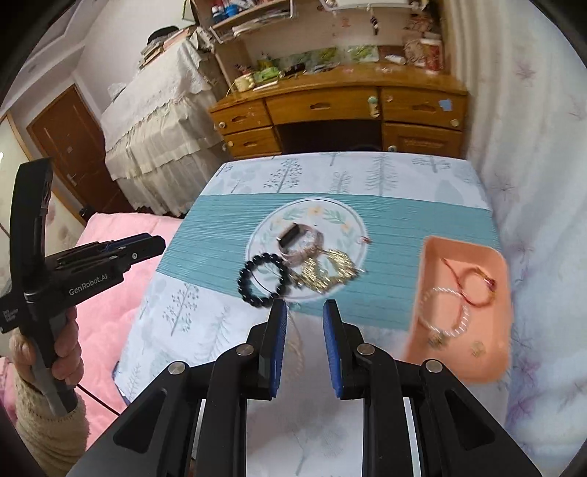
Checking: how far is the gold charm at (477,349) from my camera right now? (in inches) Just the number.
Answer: 8.0
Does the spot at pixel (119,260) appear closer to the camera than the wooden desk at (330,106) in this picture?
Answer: yep
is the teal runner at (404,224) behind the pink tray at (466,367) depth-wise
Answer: yep
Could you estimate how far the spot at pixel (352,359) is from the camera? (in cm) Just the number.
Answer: 7.7
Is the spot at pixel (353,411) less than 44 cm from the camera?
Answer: yep
